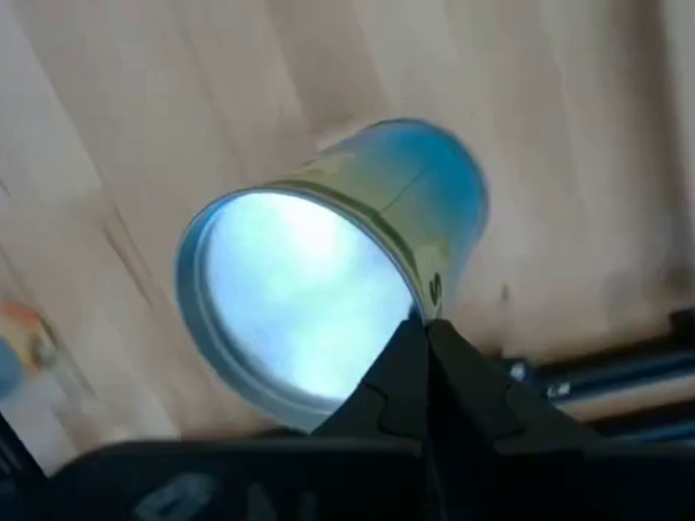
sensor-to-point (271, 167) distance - 29.2 cm
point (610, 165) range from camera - 25.9 cm
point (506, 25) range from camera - 24.3 cm
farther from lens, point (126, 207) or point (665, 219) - point (126, 207)
